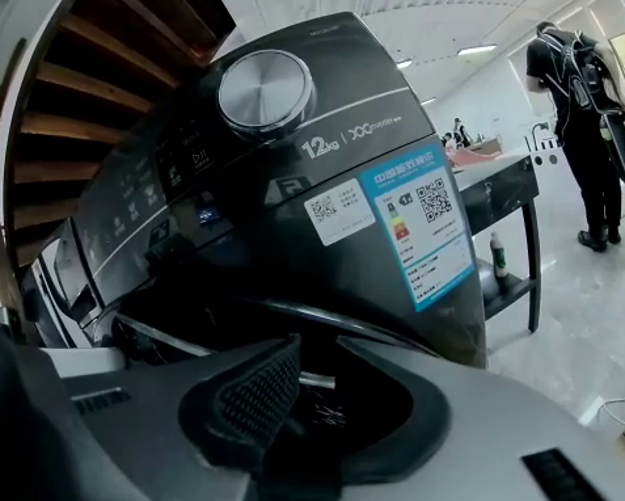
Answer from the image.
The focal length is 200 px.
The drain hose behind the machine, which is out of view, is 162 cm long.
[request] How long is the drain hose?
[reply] The drain hose is 162 cm long.
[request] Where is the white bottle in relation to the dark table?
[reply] The white bottle is on the lower shelf of the dark table.
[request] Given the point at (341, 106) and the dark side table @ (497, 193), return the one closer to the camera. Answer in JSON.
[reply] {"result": "point at (341, 106)"}
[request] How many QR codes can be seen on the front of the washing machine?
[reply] Two QR codes.
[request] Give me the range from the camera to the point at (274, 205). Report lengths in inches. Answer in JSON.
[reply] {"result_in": 5.0}
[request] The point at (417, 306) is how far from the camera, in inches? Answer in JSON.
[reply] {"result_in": 5.4}
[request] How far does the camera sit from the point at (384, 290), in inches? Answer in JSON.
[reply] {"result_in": 5.3}
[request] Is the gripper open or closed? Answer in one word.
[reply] Open
